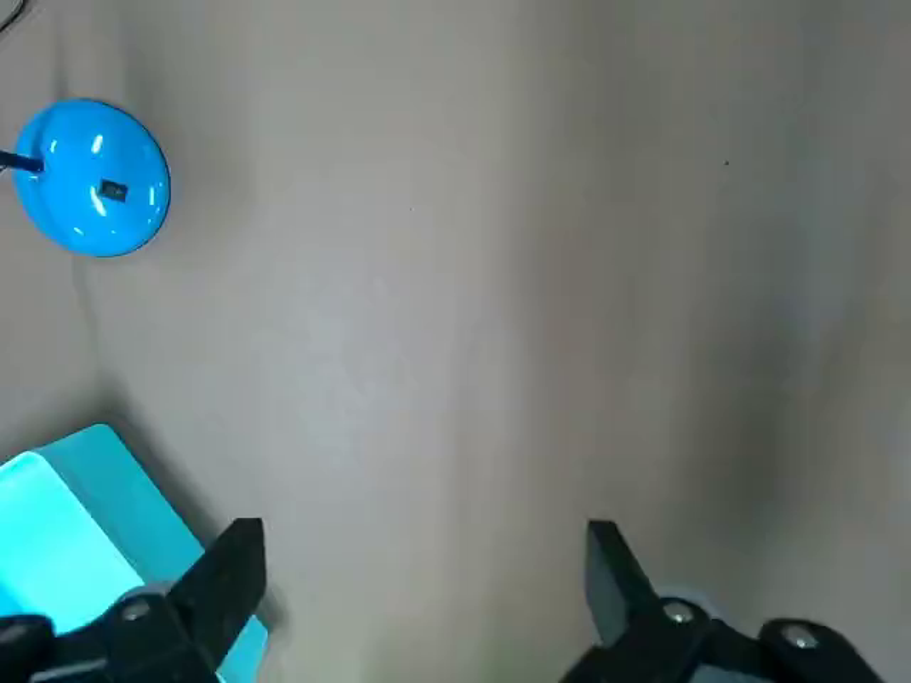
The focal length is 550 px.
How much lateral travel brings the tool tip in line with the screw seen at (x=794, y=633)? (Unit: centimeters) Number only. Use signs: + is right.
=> +6.5
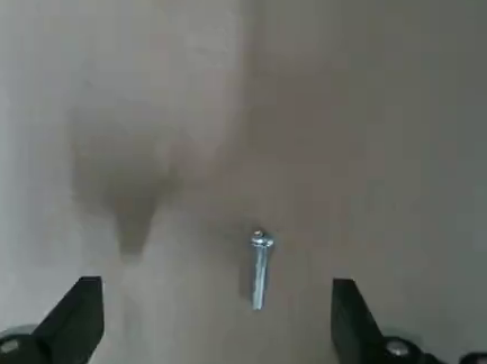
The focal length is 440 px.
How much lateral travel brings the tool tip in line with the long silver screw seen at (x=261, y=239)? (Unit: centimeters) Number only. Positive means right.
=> +1.5
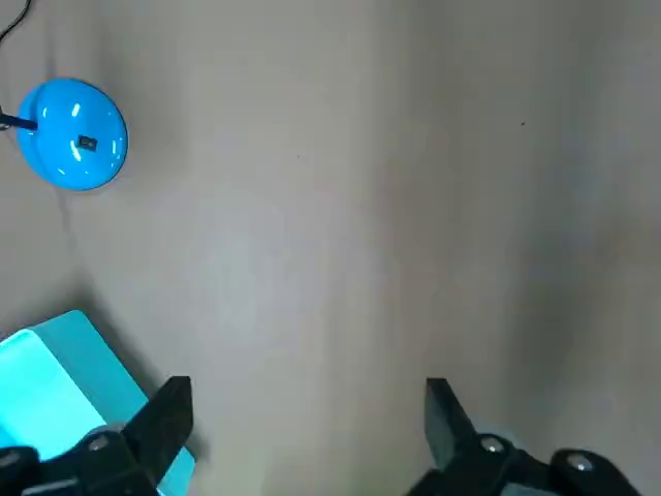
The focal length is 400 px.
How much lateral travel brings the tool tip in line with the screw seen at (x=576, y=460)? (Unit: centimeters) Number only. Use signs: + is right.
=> +6.4
